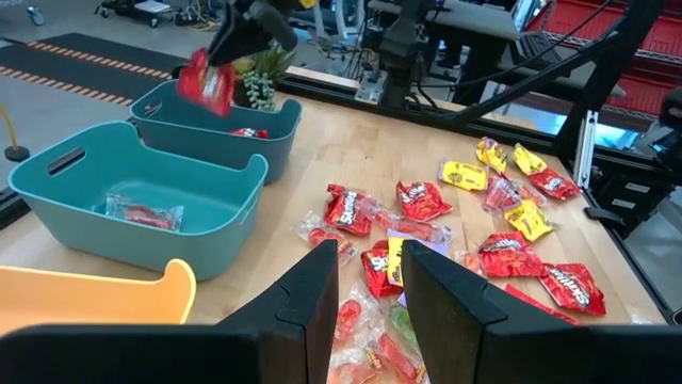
Quick one: depth of the spot at 548,20? Roughly is fine.
=> 235 centimeters
Where along the depth axis is the spot at 646,225, counting from the camera? Roughly is fine.
=> 217 centimeters
What distance separates the spot at 595,133 from the camera? Roughly is fine.
=> 66 centimeters
What's the depth of the spot at 36,30 in this frame? Roughly is fine.
=> 317 centimeters
Find the depth of the spot at 442,181. Roughly is fine.
=> 56 centimeters
Please tell me whether the spot at 499,83 or the spot at 329,195 is farther from the camera.
=> the spot at 499,83
